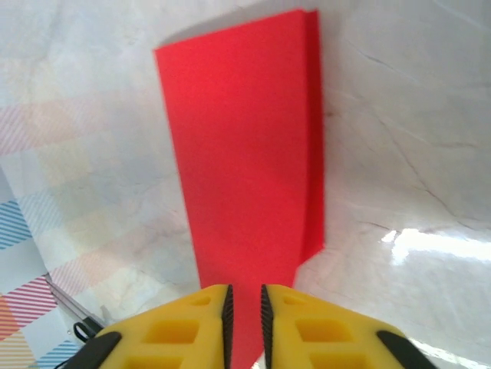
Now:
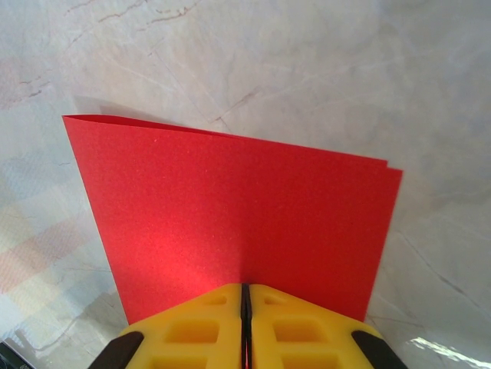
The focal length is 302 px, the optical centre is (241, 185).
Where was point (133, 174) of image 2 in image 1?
[190, 69]
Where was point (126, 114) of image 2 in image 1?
[186, 29]
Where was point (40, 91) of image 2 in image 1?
[135, 38]
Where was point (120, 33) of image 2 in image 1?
out of view
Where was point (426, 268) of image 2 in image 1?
[359, 54]
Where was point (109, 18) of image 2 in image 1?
out of view
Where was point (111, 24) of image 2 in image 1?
out of view
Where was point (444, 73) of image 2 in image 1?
out of view
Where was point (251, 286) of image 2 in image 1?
on the gripper
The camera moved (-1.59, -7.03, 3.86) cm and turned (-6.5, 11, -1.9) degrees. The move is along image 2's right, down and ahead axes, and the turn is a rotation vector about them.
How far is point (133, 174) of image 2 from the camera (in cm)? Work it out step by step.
In image 1: (190, 69)
Lens distortion: small
Corrected for the turn = (190, 69) rotated by (6.5, -11, 1.9) degrees = (128, 17)
Disparity in y = 17 − 174 = -157 px
Pixels from centre = 17 − 185 = -168 px
Depth = (focal length × move down − pixels from centre × move ahead) / disparity = (302 × (-7.03) − (-168) × 3.86) / (-157) = (-2123.06 − (-648.48)) / (-157) = -1474.58 / (-157) = 9.4 cm
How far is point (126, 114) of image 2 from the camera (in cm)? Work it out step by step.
In image 1: (186, 29)
Lens distortion: small
Corrected for the turn = (186, 29) rotated by (6.5, -11, 1.9) degrees = (123, -31)
Disparity in y = -31 − 114 = -145 px
Pixels from centre = -31 − 185 = -216 px
Depth = (focal length × move down − pixels from centre × move ahead) / disparity = (302 × (-7.03) − (-216) × 3.86) / (-145) = (-2123.06 − (-833.76)) / (-145) = -1289.3 / (-145) = 8.9 cm
